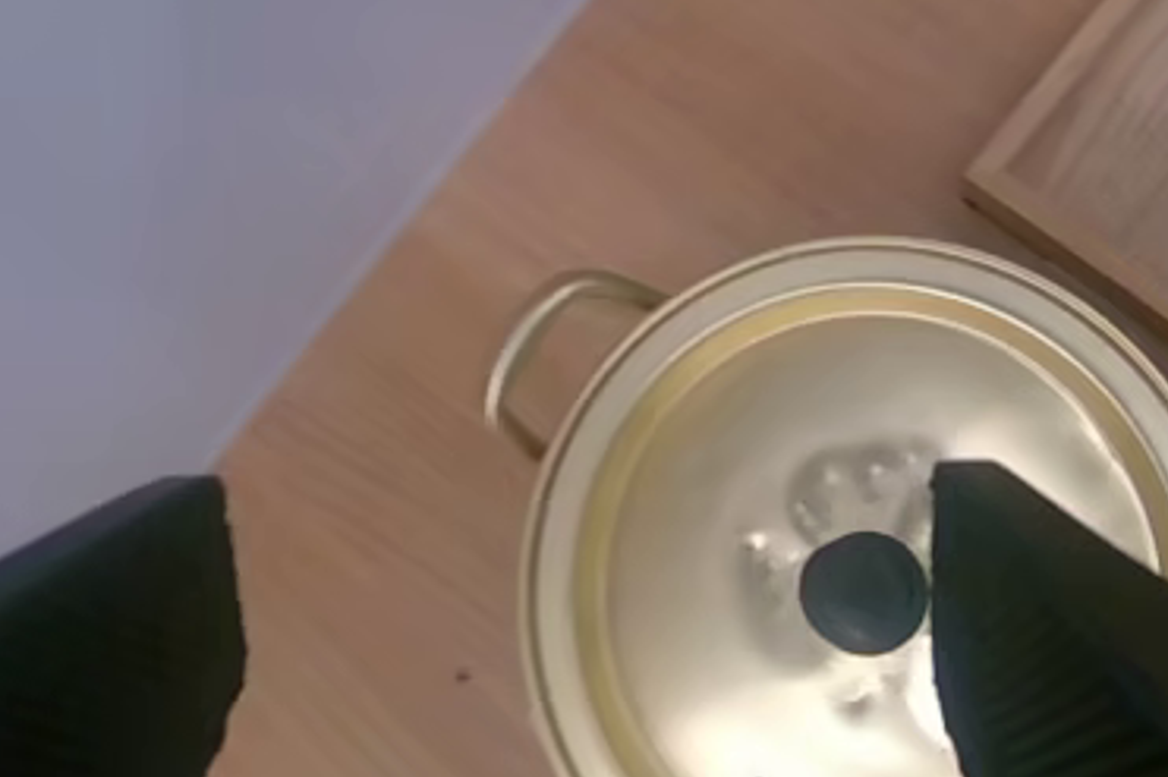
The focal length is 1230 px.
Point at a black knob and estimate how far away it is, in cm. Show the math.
Pixel: (864, 586)
Opposite edges: (864, 533), (864, 652)
Apparent size = 652 - 533 = 119 px
Actual size ≈ 2.5 cm
Distance from the camera = focal length * actual size / apparent size = 1230 * 2.5 / 119 = 25.8 cm
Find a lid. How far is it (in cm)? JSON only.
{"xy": [728, 530], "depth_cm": 29.6}
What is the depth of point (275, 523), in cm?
40.2
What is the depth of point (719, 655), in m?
0.29
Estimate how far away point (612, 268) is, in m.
0.40
